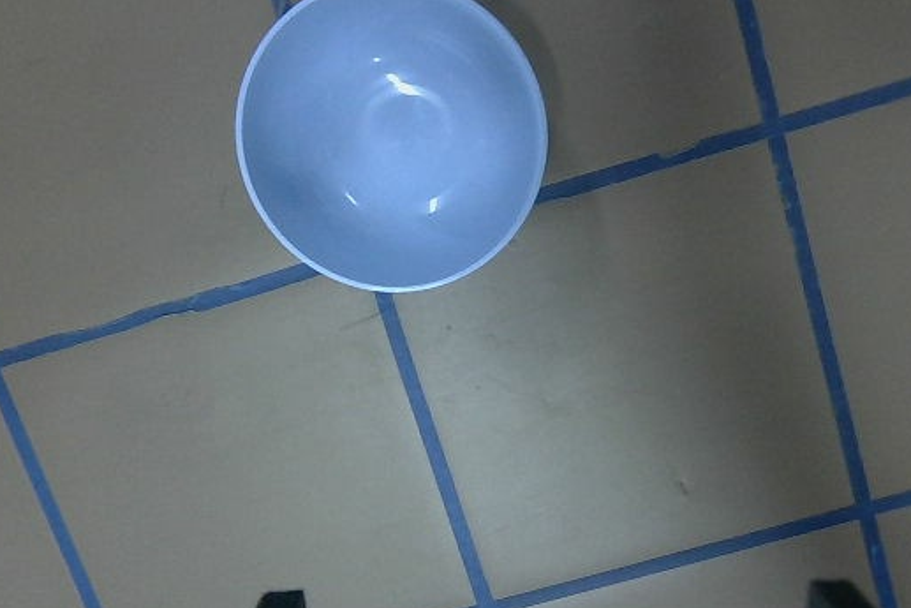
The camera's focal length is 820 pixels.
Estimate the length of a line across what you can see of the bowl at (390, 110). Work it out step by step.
Physical size ≈ 15.1 cm
Opposite edges: (237, 133), (547, 133)
Apparent size = 547 - 237 = 310 px
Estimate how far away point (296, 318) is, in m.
0.483
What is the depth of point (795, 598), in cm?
51.1
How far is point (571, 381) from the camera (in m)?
0.488
